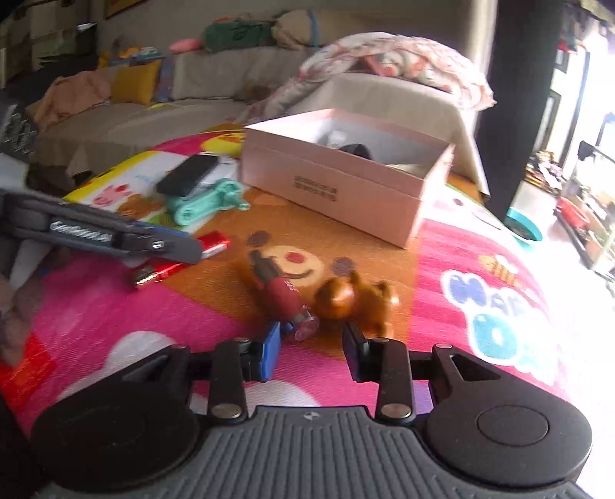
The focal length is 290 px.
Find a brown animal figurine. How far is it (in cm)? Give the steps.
Pixel: (359, 300)
Edges: (319, 288), (391, 310)
Size in the image = sqrt((391 - 319)^2 + (310 - 288)^2) = 75 px
Real size: about 4.5 cm
Depth = focal length * real size / size in the image = 290 * 4.5 / 75 = 17.4 cm
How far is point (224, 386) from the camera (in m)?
0.066
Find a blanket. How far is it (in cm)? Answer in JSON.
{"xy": [426, 61], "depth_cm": 42.0}
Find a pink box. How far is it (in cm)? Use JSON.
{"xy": [287, 158], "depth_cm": 26.8}
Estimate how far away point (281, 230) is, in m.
0.255
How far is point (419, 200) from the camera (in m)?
0.218
